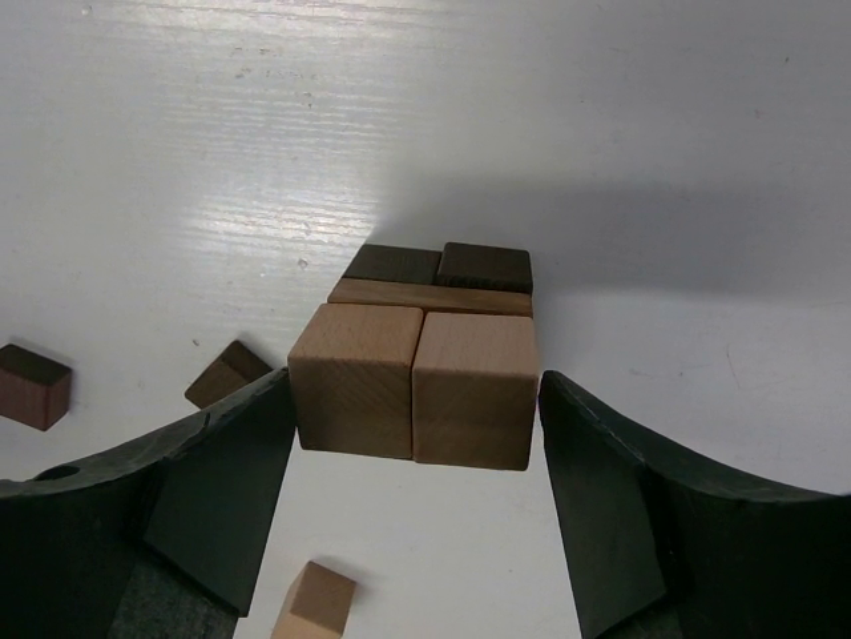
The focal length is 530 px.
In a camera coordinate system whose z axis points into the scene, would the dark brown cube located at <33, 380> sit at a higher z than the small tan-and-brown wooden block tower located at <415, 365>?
yes

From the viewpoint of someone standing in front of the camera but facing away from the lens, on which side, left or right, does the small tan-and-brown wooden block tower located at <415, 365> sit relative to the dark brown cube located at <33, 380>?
right

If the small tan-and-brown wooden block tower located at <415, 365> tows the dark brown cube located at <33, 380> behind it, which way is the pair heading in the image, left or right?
right

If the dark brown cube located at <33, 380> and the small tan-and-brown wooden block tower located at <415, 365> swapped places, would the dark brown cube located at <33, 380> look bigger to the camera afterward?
yes

